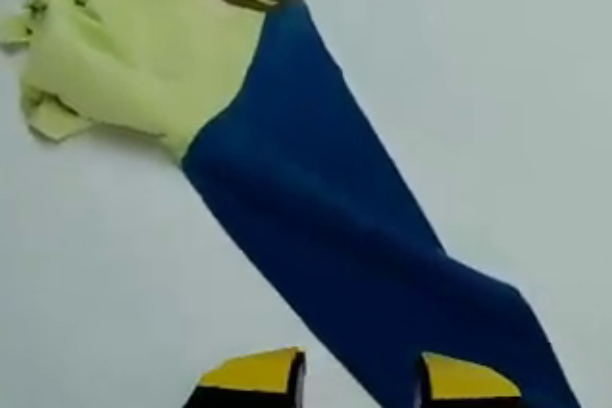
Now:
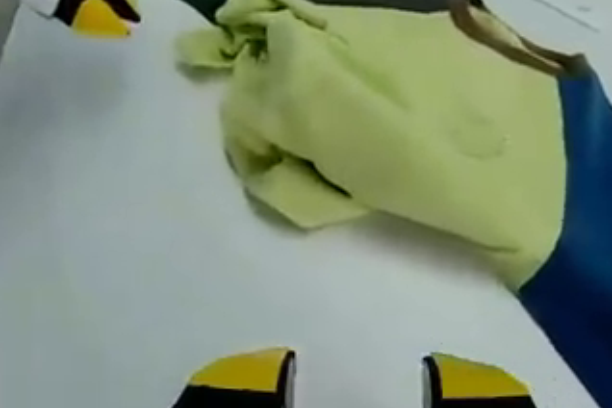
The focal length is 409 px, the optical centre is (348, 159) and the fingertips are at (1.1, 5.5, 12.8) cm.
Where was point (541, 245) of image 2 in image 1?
[190, 128]
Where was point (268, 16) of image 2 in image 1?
out of view
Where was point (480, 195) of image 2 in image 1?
[155, 101]
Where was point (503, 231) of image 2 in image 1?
[165, 124]
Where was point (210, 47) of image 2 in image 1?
[20, 26]
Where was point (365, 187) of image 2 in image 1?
[87, 107]
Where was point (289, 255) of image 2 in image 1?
[47, 163]
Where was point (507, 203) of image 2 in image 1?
[176, 105]
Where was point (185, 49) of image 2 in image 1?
[4, 30]
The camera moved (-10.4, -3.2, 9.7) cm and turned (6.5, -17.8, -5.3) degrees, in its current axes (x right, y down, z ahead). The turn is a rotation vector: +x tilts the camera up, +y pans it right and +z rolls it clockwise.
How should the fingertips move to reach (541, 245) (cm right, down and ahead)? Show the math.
In image 1: (190, 128)
Lens distortion: too large to triangulate
Depth ≈ 16.4 cm
Right of the camera ≈ 8.6 cm
Down from the camera ≈ 3.8 cm
From the fingertips = (right, down, depth) − fingertips = (8.6, 3.8, 16.4) − (1.1, 5.5, 12.8) = (7.5, -1.7, 3.6) cm
If I closed now, would that point be between the fingertips? no
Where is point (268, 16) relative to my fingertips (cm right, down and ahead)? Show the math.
In image 1: out of view, so can't triangulate
Depth ≈ 26.5 cm
Right of the camera ≈ -5.5 cm
Down from the camera ≈ -9.9 cm
From the fingertips = (right, down, depth) − fingertips = (-5.5, -9.9, 26.5) − (1.1, 5.5, 12.8) = (-6.6, -15.4, 13.7) cm
If I closed now, would that point be between the fingertips? no
